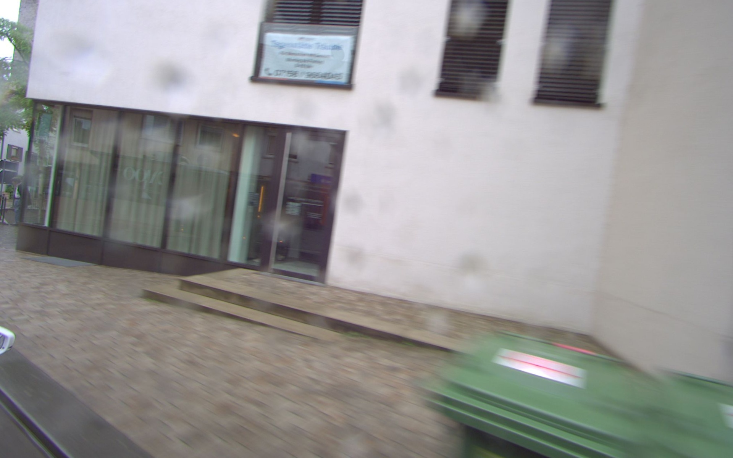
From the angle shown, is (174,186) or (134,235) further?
(134,235)

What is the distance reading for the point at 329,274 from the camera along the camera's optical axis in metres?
6.84

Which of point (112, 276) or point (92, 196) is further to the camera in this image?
point (92, 196)

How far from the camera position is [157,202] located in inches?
321

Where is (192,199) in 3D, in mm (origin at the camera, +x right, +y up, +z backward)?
(-3730, 827, -8029)

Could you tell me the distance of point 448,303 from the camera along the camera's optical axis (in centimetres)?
639

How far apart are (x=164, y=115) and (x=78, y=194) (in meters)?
3.05

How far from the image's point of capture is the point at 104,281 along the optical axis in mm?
6285

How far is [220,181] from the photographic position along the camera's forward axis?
7.89 m

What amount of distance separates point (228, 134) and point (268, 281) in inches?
133

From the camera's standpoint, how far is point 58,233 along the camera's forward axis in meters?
8.21

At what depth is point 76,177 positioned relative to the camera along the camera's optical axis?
28.2 feet

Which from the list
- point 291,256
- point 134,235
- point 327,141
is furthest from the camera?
point 291,256

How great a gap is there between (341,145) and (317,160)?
437cm

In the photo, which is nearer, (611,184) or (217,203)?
(611,184)

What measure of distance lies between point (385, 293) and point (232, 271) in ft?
9.15

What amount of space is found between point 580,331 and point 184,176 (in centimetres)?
808

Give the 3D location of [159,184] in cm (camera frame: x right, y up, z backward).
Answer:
(-450, 114, -813)

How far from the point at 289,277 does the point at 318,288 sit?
857 mm

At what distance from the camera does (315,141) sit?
712 cm

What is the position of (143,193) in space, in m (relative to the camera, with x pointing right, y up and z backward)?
(-4.95, 0.96, -8.29)

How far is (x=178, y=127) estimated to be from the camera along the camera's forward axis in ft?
25.1

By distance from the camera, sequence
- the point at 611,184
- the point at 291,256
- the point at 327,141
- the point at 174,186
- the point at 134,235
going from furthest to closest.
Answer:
1. the point at 291,256
2. the point at 134,235
3. the point at 174,186
4. the point at 327,141
5. the point at 611,184
